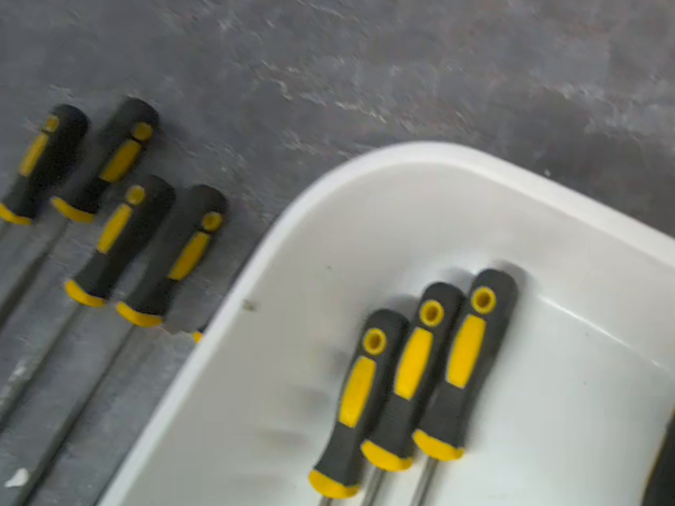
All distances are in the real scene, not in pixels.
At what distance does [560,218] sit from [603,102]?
3.50 inches

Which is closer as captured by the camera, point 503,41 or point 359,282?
point 359,282

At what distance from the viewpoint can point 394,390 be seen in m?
0.187

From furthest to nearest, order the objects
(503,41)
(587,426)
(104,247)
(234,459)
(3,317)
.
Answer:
1. (3,317)
2. (104,247)
3. (503,41)
4. (234,459)
5. (587,426)

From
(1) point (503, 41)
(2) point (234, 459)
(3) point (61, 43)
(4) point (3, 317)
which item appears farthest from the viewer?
(3) point (61, 43)

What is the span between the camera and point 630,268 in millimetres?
126

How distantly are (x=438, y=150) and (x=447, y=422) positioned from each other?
8.3 cm

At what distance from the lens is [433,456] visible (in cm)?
18.3

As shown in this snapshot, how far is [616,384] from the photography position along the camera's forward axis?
158mm

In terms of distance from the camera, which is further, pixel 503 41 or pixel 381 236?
pixel 503 41

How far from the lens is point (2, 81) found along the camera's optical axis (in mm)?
394

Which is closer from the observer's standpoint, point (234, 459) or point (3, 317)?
point (234, 459)

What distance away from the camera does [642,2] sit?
0.196 metres

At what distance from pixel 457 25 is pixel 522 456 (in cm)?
17.3

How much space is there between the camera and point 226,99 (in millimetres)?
297

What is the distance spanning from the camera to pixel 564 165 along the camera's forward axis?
19.4 centimetres

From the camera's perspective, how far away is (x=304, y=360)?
0.636ft

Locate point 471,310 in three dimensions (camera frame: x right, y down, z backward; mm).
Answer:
(45, 18, -178)

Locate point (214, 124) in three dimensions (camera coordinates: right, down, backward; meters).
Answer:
(-0.055, -0.059, -0.295)

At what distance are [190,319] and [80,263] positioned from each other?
77 millimetres

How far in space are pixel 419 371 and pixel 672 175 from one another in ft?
0.364

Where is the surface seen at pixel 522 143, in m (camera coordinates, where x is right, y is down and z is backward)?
(0.073, -0.041, -0.206)

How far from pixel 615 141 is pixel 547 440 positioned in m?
0.106
